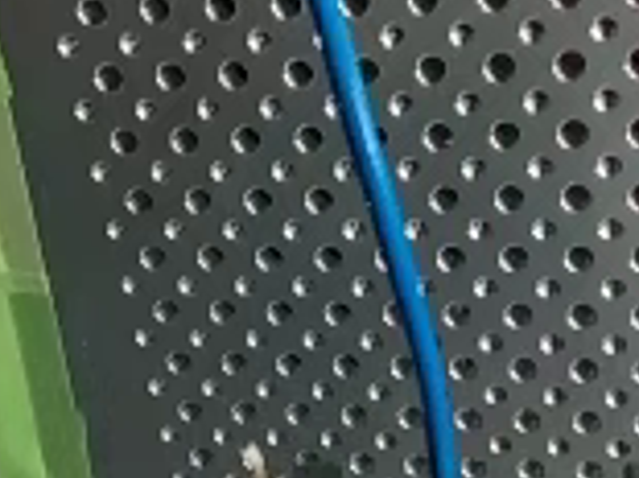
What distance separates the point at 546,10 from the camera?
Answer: ~34.5 centimeters
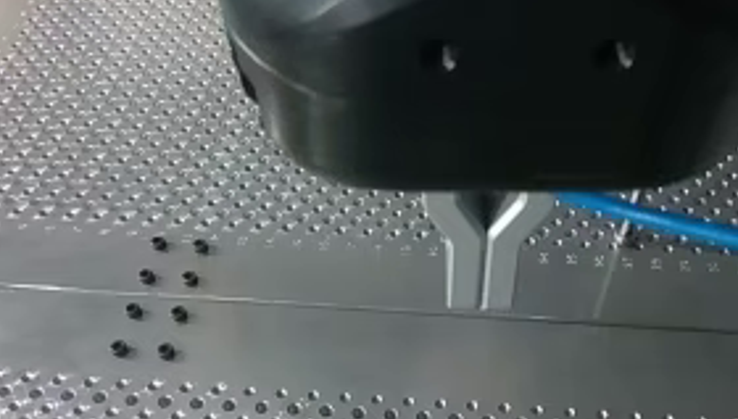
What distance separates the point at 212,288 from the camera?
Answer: ~55.8 centimeters
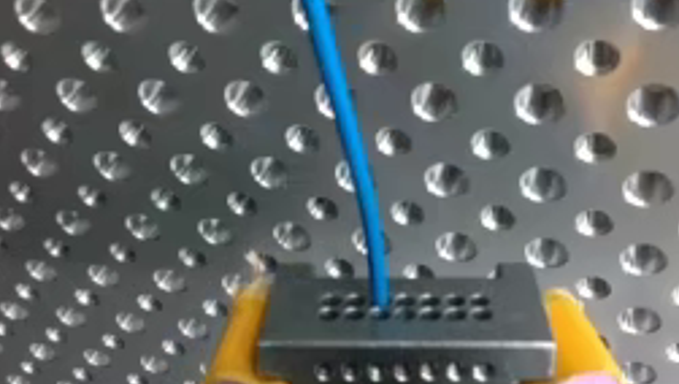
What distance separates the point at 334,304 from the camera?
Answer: ~12.2 centimeters
